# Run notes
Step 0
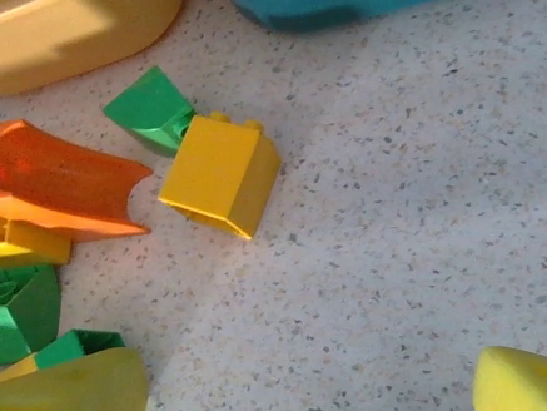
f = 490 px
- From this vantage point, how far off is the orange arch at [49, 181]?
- 0.203 meters
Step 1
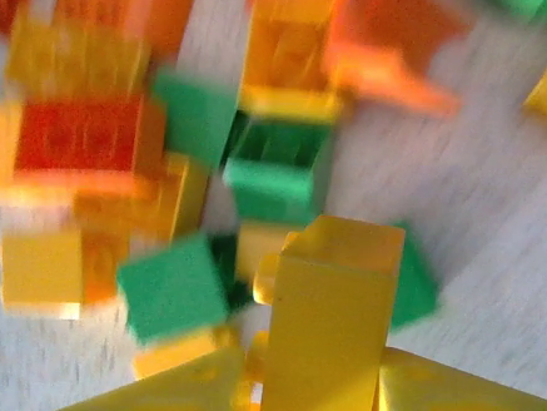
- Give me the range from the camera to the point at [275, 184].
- 0.169 meters
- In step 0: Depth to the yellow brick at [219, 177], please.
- 0.191 meters
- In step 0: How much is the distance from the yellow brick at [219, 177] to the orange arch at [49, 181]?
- 0.071 meters
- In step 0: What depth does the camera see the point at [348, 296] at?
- 0.196 meters
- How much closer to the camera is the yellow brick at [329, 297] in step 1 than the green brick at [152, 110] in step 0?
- 0.133 meters
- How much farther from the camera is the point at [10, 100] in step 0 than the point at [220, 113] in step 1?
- 0.088 meters
